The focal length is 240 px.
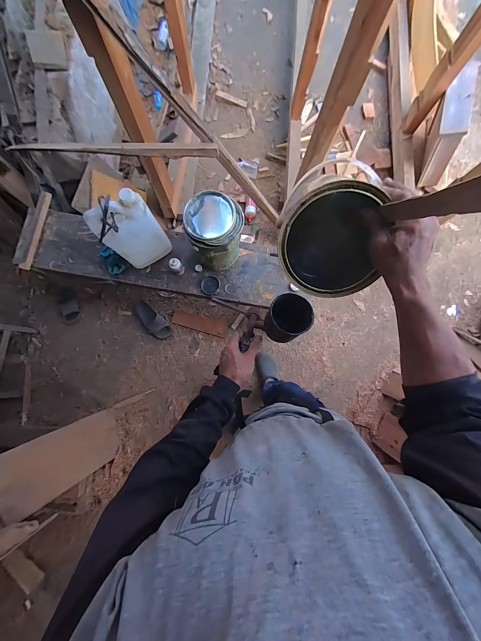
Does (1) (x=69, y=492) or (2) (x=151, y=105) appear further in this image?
(2) (x=151, y=105)

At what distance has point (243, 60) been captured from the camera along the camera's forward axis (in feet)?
6.137

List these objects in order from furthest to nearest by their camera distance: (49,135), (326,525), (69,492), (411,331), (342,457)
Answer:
(69,492) > (49,135) > (411,331) > (342,457) > (326,525)

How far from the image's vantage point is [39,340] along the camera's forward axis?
5.126ft

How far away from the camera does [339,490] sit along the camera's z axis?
0.235 m

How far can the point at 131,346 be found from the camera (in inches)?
59.23

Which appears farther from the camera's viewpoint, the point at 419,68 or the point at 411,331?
the point at 419,68

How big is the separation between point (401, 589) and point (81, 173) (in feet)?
5.464

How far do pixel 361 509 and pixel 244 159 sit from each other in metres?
1.944

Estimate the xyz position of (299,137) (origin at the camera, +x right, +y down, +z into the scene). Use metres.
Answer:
(0.366, -1.143, 1.524)

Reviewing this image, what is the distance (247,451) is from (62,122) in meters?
1.638

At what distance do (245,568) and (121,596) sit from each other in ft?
0.336

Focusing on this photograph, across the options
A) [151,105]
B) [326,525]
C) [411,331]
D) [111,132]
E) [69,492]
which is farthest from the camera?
[151,105]

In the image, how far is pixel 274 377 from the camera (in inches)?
53.94

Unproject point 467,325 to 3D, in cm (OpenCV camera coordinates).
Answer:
(137.7, 2.8, 147.7)

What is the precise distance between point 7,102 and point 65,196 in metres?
0.618

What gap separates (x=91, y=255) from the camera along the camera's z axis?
3.510ft

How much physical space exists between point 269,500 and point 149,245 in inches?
36.01

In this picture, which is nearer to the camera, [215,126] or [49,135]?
[49,135]

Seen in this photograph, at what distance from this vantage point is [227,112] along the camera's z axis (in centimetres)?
175.0

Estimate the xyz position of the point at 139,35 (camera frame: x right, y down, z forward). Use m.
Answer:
(-0.716, -2.026, 1.735)

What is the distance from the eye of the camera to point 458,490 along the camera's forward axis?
223 millimetres

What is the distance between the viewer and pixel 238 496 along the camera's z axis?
24.9 centimetres
